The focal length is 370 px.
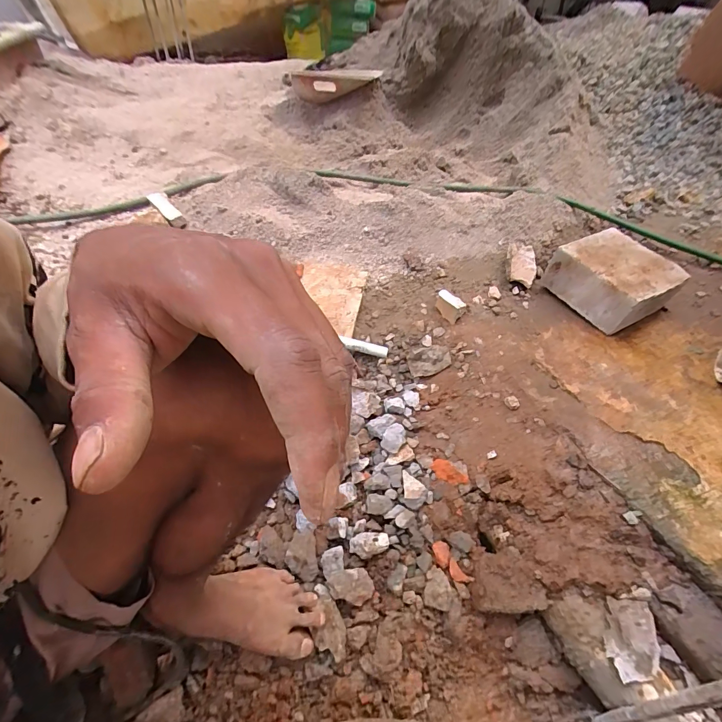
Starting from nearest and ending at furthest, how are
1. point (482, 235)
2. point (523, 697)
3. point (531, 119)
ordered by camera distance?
point (523, 697) → point (482, 235) → point (531, 119)

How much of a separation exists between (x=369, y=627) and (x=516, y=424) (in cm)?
40.0

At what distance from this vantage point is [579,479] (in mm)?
597

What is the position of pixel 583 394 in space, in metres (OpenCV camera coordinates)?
(0.412, 0.062, 0.694)

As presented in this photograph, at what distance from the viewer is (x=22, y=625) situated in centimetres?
34.1

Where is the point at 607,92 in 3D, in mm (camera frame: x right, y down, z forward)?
(1025, -1114, 1554)

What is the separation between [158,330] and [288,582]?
512 millimetres

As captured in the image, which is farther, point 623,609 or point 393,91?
point 393,91

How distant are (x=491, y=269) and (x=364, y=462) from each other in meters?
0.582

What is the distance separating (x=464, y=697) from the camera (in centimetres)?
52.5

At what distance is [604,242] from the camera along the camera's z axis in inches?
33.79

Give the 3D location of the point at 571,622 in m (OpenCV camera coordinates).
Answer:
(0.289, 0.359, 0.513)

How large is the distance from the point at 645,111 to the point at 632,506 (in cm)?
175.5

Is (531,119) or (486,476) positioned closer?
(486,476)

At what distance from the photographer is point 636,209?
1214mm

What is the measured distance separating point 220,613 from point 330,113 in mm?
1824

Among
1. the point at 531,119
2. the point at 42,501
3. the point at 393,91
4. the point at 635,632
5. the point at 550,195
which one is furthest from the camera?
the point at 393,91

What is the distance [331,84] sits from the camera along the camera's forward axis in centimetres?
161.5

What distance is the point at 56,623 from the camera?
353 mm

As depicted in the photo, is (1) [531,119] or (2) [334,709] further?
(1) [531,119]

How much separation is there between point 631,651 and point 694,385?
0.501 m

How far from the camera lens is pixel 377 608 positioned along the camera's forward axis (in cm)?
53.6

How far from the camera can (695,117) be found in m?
1.580
